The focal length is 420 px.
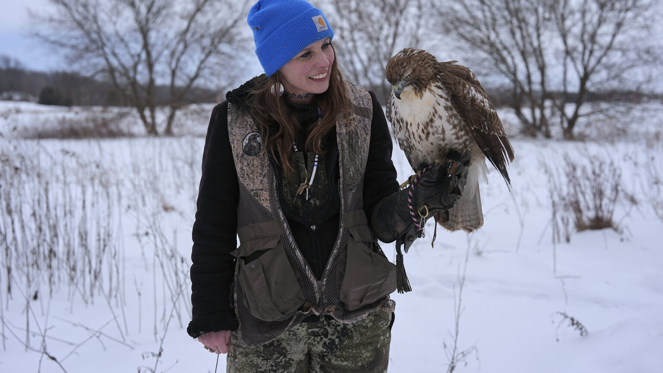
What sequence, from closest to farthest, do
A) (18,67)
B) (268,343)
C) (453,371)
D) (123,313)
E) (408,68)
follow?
(268,343)
(408,68)
(453,371)
(123,313)
(18,67)

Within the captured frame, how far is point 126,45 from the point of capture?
13.8 metres

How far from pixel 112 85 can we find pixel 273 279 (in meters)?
15.1

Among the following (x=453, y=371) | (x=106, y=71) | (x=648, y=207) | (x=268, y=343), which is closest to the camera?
(x=268, y=343)

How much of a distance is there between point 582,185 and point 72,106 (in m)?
18.3

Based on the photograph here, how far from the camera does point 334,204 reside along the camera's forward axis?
1.61 m

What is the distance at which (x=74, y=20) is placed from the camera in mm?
12891

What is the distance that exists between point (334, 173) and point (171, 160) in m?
6.13

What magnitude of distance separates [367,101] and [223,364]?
203cm

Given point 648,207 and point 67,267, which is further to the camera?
point 648,207

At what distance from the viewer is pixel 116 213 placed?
5516 mm

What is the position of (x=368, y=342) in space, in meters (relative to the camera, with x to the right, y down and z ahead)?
(0.14, 0.61, 1.62)

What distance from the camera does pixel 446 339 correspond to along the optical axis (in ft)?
9.57

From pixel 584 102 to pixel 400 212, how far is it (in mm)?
11972

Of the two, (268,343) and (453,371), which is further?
(453,371)

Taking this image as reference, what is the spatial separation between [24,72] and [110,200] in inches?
2826

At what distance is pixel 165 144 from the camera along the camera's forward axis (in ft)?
28.1

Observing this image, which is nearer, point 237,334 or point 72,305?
point 237,334

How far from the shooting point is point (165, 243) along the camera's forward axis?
14.4ft

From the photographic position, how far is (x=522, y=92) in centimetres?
1122

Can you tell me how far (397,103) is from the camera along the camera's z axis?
6.72 feet

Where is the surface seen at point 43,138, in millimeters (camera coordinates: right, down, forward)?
(-6860, -1148, 9961)

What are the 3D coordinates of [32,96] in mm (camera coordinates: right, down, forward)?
(-31551, -9545, 44094)
